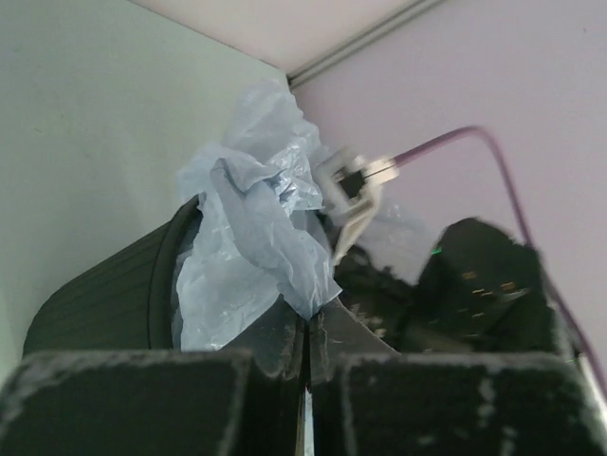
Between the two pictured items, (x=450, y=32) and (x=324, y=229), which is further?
(x=450, y=32)

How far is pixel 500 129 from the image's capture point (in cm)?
75.4

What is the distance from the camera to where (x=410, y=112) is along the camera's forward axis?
0.854 meters

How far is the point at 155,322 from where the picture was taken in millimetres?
232

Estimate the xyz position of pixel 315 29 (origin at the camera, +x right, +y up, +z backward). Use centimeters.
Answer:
(2.5, 40.5, -83.2)

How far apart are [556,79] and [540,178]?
17.3 centimetres

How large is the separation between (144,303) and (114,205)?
12.14 inches

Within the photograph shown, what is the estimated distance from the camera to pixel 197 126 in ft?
2.213

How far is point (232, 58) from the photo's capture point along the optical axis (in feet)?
2.622

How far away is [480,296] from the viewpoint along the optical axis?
8.67 inches

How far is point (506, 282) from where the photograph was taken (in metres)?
0.221

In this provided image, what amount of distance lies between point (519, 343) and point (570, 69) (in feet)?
2.122

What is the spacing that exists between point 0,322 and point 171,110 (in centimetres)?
37.5

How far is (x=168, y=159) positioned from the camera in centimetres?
60.8

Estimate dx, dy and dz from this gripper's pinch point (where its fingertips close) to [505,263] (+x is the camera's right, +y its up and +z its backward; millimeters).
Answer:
(113, -2, -80)

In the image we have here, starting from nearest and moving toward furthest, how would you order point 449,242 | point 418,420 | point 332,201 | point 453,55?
point 418,420
point 449,242
point 332,201
point 453,55

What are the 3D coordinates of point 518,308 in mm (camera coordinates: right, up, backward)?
(123, -46, -229)

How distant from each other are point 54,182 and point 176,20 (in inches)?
15.15

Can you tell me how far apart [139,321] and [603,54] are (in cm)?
80.1

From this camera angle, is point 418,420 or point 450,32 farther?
point 450,32

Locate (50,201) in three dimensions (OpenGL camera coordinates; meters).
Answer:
(-0.282, 0.029, -0.459)

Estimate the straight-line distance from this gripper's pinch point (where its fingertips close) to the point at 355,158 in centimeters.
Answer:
13.2

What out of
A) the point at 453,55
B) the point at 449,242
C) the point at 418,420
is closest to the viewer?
the point at 418,420

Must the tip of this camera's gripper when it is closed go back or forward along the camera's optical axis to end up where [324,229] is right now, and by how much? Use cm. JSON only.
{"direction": "forward", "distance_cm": 12.9}

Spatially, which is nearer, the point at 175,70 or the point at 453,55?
the point at 175,70

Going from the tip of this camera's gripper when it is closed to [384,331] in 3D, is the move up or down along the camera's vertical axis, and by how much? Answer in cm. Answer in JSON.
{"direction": "down", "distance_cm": 5.3}

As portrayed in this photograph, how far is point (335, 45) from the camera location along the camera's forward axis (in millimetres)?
910
